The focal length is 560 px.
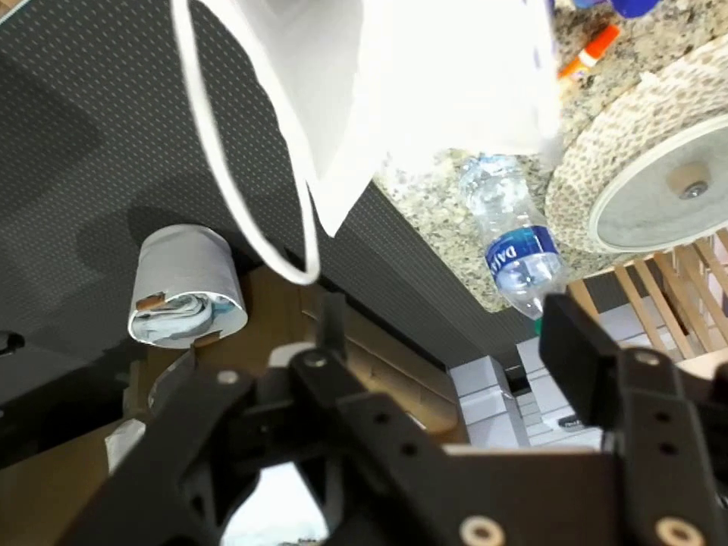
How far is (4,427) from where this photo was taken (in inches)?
110.21

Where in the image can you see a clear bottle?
[515, 236]

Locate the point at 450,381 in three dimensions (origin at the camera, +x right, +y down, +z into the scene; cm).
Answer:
(45.1, 56.8, 291.5)

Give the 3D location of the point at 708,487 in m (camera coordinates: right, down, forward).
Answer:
(0.048, 0.030, 0.079)

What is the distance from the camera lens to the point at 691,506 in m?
0.074

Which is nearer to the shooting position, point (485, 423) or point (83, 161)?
point (83, 161)

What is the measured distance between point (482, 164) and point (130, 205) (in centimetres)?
143.0

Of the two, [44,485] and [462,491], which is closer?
[462,491]

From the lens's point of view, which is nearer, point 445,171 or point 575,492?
point 575,492

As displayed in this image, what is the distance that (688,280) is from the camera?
1.290m

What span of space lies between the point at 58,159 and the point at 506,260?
57.76 inches

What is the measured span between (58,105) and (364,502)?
160.1 centimetres

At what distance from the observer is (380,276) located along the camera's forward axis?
2208 millimetres

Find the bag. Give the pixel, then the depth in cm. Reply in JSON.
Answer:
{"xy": [450, 76], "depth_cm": 26.4}

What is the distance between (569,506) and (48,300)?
230.5 centimetres

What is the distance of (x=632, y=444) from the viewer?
0.091 meters

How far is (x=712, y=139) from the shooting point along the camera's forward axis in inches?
23.01

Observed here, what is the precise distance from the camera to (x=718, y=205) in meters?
0.691

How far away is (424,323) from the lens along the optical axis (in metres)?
2.547
